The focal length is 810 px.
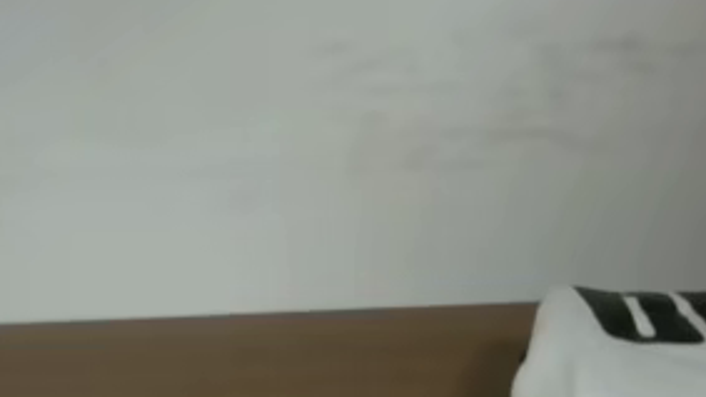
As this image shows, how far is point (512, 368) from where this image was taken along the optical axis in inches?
21.87

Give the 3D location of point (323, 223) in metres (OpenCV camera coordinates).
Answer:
(-0.025, 0.020, 0.629)

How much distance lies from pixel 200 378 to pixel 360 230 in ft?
0.553

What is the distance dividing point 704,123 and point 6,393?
20.76 inches

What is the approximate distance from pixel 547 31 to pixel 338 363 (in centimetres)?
27.0

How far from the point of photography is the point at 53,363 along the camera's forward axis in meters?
0.580

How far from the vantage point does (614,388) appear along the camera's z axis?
0.387m

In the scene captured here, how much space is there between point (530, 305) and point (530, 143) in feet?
0.410

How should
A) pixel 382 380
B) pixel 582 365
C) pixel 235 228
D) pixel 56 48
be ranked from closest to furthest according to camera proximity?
pixel 582 365
pixel 382 380
pixel 56 48
pixel 235 228

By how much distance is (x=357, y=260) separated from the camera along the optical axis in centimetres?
63.9

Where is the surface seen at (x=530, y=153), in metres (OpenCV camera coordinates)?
(0.125, -0.031, 0.615)

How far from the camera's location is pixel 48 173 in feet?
2.011

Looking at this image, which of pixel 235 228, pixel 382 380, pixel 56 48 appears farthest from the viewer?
pixel 235 228

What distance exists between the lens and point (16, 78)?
0.589 meters

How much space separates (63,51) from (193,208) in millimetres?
154

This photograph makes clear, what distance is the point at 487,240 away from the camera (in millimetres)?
636

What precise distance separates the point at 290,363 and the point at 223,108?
7.60 inches

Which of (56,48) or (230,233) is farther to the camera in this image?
(230,233)

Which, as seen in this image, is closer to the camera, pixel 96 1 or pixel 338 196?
pixel 96 1

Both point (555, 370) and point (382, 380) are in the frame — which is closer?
point (555, 370)

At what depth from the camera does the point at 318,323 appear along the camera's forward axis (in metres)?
0.628

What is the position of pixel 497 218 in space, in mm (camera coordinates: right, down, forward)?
(105, 16, 631)

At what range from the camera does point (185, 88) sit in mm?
594
